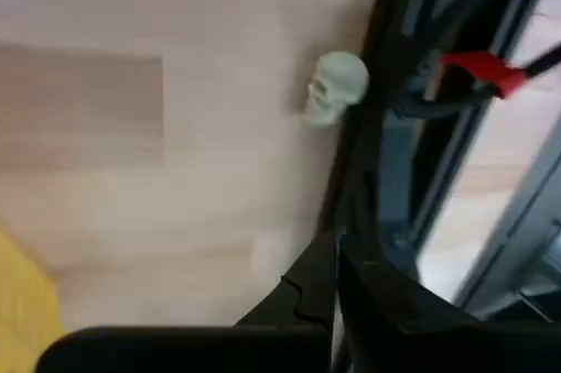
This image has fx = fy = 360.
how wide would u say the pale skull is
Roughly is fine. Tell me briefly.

Around 2 cm, I'd say.

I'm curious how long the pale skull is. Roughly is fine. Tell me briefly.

Estimated 3 cm.

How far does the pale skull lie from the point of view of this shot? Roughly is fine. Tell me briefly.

Around 15 cm.

